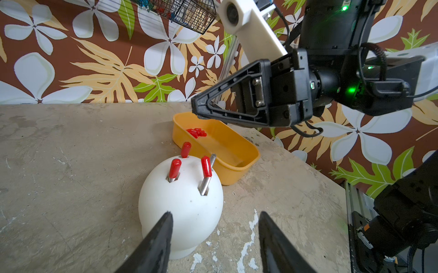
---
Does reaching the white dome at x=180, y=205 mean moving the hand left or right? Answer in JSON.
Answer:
{"answer": "left"}
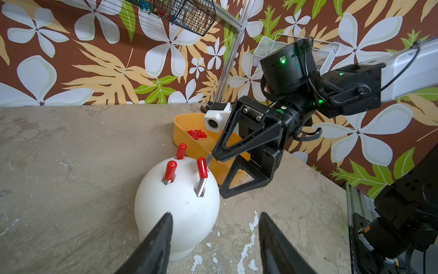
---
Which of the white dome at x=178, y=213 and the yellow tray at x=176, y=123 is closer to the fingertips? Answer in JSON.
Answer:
{"answer": "white dome"}
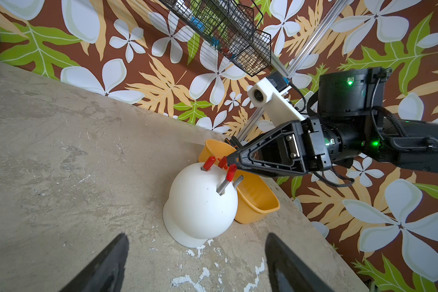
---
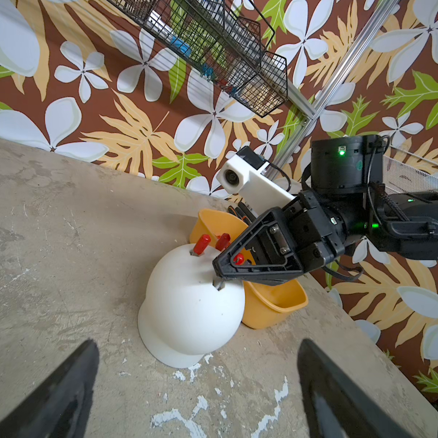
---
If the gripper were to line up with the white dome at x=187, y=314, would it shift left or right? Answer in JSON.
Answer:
{"answer": "left"}
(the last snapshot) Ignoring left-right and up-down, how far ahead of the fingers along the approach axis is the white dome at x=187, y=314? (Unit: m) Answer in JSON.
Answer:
{"answer_m": 0.112}
